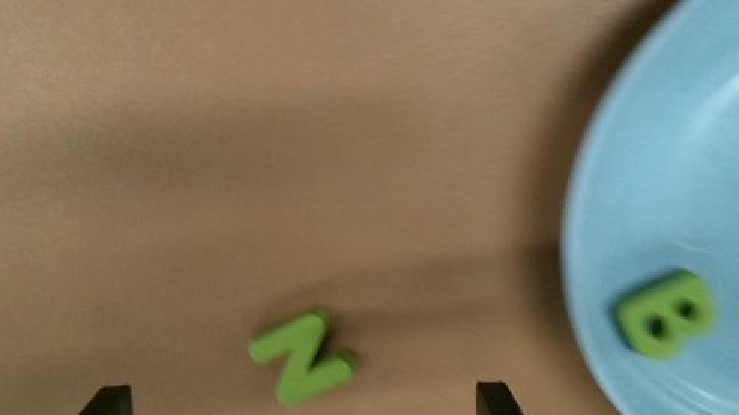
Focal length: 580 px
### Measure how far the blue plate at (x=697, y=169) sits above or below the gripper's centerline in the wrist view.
2.4 inches up

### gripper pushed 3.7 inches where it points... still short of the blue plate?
no

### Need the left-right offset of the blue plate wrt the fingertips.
5.2 inches to the right

